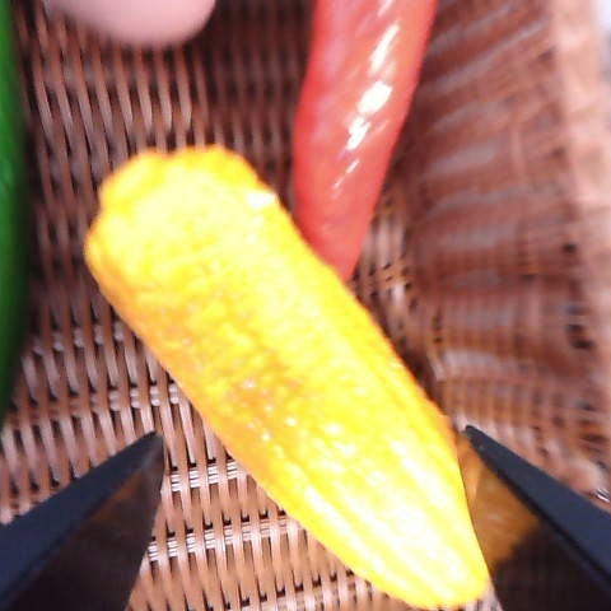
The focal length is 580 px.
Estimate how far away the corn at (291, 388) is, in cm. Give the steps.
Physical size ~ 4.5 cm
Edges: (223, 442), (374, 324)
Size in pixels = sqrt((374 - 223)**2 + (442 - 324)**2) = 192 px
Depth = focal length * physical size / size in pixels = 580 * 4.5 / 192 = 13.6 cm
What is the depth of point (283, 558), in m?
0.170
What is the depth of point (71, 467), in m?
0.163
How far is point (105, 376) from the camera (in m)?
0.161
